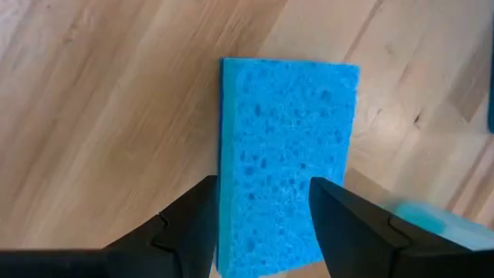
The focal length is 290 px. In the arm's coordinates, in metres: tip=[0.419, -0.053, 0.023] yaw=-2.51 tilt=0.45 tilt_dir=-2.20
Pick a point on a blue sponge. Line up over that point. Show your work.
Blue sponge: at (288, 98)
Where the gripper would land: (254, 178)
Gap right in the image ≈ 0.014 m
Gap up in the image ≈ 0.032 m
Image right, in the arm's axes = (cos(yaw), sin(yaw)) = (cos(-2.51), sin(-2.51)) = (-0.807, -0.590)
Image up, in the arm's axes = (-sin(yaw), cos(yaw)) = (0.590, -0.807)
Move = gap right · image right + gap up · image up = 0.014 · (-0.807, -0.590) + 0.032 · (0.590, -0.807) = (0.008, -0.034) m
Goal = tip + move = (0.419, -0.053) + (0.008, -0.034) = (0.427, -0.087) m
Distance to move = √(0.008² + (-0.034)²) = 0.035 m
Lined up before the move (within 0.02 m)? 0.035 ≥ 0.02, so no
